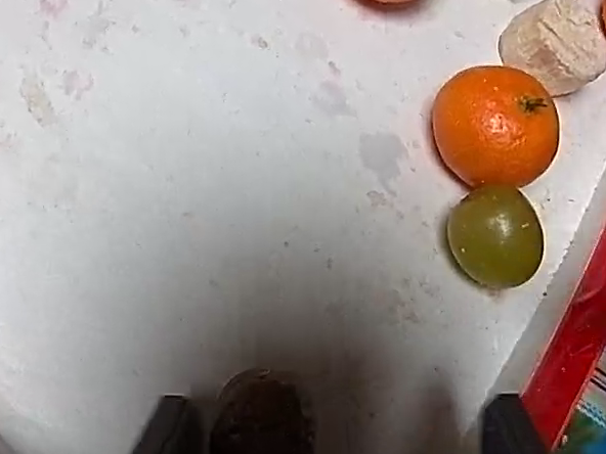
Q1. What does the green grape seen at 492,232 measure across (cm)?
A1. 2.3 cm

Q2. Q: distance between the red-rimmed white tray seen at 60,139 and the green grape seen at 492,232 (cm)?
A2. 10.5 cm

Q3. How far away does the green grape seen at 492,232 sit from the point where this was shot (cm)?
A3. 14.7 cm

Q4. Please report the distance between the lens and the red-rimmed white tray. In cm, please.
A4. 13.8 cm

